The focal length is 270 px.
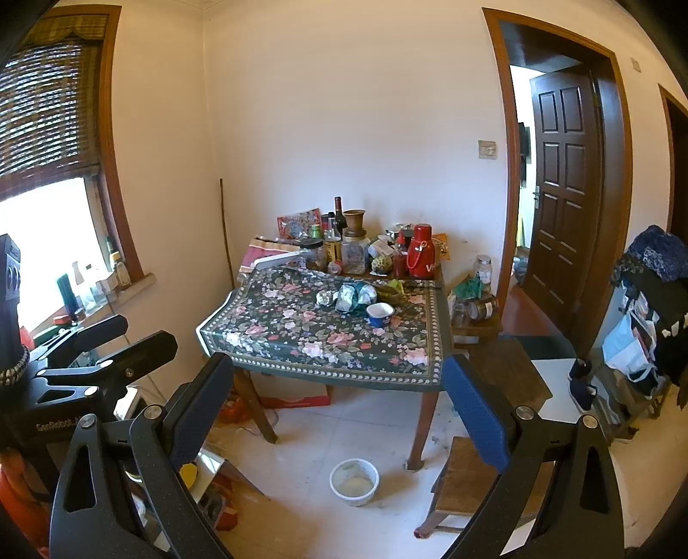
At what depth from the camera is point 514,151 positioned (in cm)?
85.6

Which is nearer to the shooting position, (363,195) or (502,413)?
(502,413)

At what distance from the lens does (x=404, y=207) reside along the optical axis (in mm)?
1165

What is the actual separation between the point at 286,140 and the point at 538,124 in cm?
192.4

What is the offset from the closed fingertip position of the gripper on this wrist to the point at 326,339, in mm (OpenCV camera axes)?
(-28, 108, 560)

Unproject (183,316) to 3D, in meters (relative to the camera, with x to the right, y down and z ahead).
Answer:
(-0.778, 0.163, 1.183)

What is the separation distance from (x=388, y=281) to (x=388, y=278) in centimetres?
5.2

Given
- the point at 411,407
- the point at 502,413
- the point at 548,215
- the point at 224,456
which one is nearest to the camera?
the point at 502,413

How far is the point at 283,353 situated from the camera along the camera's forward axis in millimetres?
686

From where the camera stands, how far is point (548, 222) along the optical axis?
1.540m

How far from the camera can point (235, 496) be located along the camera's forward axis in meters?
0.832

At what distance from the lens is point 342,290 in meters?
0.800

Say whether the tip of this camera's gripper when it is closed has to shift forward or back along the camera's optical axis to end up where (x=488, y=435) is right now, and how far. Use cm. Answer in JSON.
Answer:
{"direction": "back", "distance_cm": 6.3}

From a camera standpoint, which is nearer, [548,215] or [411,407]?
[411,407]

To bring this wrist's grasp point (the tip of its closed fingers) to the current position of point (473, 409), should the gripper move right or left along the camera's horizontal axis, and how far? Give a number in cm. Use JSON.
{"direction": "right", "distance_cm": 4.8}

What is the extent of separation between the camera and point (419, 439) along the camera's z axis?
78.2cm

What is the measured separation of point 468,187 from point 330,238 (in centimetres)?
66.6

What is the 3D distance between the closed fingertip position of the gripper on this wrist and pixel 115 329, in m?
0.200

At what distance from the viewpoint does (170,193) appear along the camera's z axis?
1048mm

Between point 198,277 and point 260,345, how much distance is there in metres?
0.815

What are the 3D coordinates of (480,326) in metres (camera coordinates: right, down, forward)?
(0.648, 0.190, 1.053)

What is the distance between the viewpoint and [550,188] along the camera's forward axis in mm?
1430

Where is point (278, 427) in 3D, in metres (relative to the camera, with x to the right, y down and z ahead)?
(-0.299, 0.738, 1.203)

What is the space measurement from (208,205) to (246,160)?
0.328 m

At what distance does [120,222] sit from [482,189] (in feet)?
5.130

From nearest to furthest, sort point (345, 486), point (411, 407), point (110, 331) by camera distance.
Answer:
point (110, 331), point (345, 486), point (411, 407)

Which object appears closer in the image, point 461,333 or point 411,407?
point 461,333
